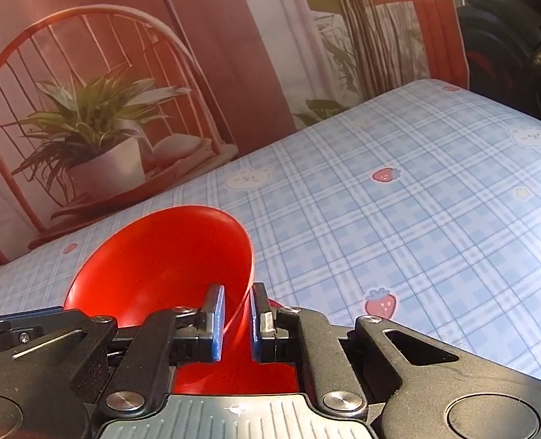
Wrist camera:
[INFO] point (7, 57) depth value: 44.3 cm
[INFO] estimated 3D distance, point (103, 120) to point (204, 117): 17.4 cm
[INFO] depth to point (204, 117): 60.9 cm
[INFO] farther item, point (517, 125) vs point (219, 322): Point (517, 125)
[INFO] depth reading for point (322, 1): 52.9 cm
